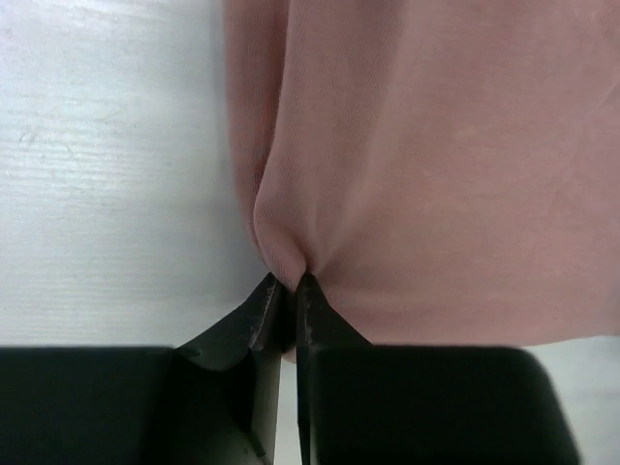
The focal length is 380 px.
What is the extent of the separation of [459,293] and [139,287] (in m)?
0.137

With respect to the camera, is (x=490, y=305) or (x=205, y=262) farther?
(x=490, y=305)

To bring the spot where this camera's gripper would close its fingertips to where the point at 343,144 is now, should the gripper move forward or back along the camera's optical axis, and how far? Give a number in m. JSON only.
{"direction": "back", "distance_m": 0.021}

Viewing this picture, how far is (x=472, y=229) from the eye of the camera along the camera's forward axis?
0.158 meters

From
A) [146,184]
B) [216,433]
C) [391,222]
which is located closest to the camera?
[216,433]

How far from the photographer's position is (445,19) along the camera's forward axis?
0.385ft

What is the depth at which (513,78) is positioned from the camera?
0.132 m

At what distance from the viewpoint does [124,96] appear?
0.106 meters

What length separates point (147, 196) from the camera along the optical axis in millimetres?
122

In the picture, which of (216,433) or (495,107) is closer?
(216,433)

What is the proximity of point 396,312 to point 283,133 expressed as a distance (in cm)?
9.5

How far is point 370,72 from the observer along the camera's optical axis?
0.391 ft

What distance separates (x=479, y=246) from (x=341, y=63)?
3.86 inches

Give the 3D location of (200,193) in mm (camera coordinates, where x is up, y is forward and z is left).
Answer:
(15, 125, 35)

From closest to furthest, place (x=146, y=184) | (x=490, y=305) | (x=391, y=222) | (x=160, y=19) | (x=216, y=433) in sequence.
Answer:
(x=216, y=433)
(x=160, y=19)
(x=146, y=184)
(x=391, y=222)
(x=490, y=305)

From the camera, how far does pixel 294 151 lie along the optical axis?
12.4 centimetres

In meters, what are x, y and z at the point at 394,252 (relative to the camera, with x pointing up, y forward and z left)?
(-0.006, 0.155, -0.036)

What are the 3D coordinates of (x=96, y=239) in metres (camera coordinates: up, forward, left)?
(0.000, 0.125, 0.070)

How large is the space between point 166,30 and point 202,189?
0.152 ft

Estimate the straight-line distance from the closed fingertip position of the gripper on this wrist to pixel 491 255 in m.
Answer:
0.090

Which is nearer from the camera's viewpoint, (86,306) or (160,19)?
(160,19)

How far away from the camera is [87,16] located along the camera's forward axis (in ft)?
0.312

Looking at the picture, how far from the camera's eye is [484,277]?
0.173 metres

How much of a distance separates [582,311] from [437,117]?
147mm

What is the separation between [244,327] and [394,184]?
0.265 feet

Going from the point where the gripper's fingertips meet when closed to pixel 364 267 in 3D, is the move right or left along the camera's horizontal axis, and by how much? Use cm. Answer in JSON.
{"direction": "right", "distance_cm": 2.9}

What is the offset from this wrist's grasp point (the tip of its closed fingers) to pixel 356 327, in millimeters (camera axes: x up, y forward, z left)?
(-22, 18, -27)
